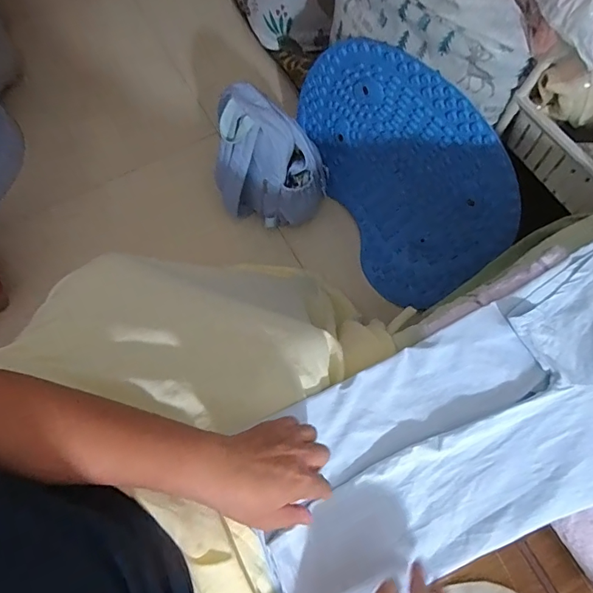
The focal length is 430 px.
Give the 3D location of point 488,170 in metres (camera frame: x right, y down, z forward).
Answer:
(0.372, -0.244, 0.831)

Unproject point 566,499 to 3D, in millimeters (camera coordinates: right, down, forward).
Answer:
(298, 224, 473)

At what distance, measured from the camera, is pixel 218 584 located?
1.232ft

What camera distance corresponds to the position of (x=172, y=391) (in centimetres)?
47.5

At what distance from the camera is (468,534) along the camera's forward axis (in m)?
0.479

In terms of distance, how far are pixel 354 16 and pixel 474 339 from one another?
0.717m

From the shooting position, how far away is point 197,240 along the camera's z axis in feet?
4.684

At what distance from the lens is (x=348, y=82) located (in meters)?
0.955

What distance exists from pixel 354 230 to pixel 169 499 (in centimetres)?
89.5

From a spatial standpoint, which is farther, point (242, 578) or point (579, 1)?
point (579, 1)

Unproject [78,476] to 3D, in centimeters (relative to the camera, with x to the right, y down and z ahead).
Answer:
(-16.1, 13.3, 32.0)

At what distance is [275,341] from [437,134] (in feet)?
1.991

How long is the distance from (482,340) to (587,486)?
189 millimetres

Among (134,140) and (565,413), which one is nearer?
(565,413)

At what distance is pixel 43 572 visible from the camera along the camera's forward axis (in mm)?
267

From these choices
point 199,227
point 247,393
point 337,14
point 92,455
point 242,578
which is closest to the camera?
point 92,455

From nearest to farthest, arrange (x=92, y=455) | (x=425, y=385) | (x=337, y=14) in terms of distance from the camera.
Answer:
1. (x=92, y=455)
2. (x=425, y=385)
3. (x=337, y=14)

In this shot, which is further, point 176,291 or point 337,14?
point 337,14

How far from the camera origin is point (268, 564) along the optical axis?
16.02 inches

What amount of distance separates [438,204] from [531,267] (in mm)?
459

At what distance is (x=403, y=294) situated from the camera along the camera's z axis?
3.582 feet

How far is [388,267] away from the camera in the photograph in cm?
110.4

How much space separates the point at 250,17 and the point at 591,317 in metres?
1.323
